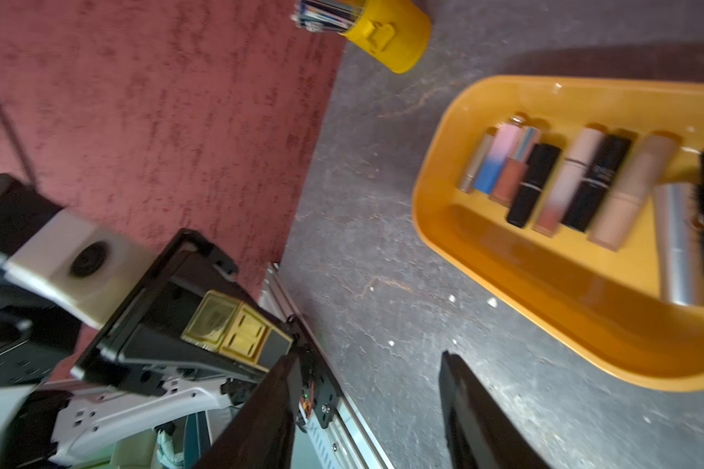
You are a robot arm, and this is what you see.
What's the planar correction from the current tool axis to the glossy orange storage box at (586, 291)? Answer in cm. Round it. Right: 18 cm / down: 7 cm
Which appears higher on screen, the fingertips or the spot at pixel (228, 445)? The fingertips
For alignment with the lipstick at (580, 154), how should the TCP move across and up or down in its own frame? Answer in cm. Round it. Right: 18 cm / up: 2 cm
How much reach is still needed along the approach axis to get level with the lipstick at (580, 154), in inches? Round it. 7 in
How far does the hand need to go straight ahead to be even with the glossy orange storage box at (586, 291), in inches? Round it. 5 in
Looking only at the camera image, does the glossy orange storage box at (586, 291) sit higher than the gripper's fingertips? Yes
